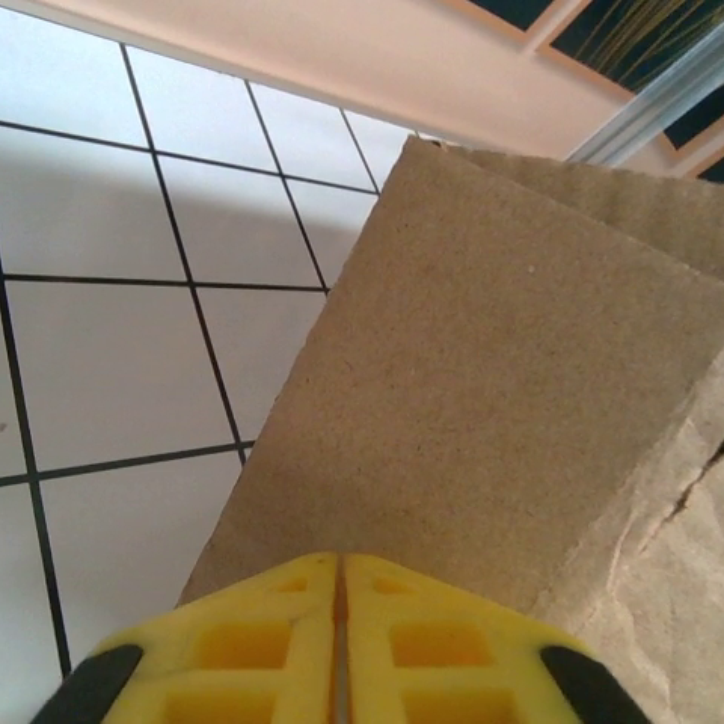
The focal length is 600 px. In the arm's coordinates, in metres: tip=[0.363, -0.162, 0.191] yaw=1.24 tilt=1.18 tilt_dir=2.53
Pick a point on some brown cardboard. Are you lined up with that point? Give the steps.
Brown cardboard: pixel (500, 391)
Going straight down, the gripper lands at: (58, 704)
Offset right in the image ≈ 0.007 m
Offset up in the image ≈ 0.020 m
Image right, in the arm's axes = (cos(yaw), sin(yaw)) = (cos(1.24), sin(1.24)) = (0.325, 0.946)
Image up, in the arm's axes = (-sin(yaw), cos(yaw)) = (-0.946, 0.325)
Move = offset right · image right + offset up · image up = 0.007 · (0.325, 0.946) + 0.020 · (-0.946, 0.325) = (-0.017, 0.013) m
Goal = tip + move = (0.363, -0.162) + (-0.017, 0.013) = (0.346, -0.149) m
Distance to move = √((-0.017)² + 0.013²) = 0.021 m
Lined up (within 0.02 m)? 0.021 ≥ 0.02, so no
